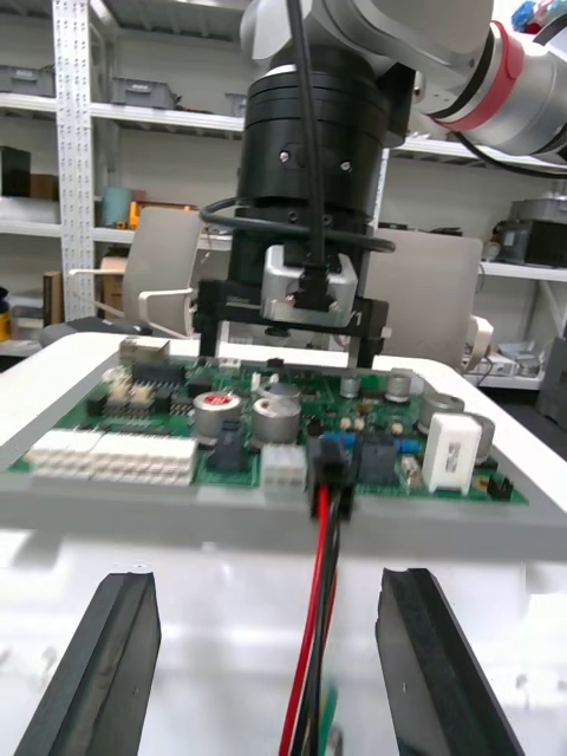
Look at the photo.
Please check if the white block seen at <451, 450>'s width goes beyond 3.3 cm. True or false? False
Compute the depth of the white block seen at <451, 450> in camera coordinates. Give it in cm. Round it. Depth: 16 cm.
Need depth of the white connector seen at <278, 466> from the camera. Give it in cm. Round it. Approximately 15 cm.
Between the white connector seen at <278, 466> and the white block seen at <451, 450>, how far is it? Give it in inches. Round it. About 2 in.
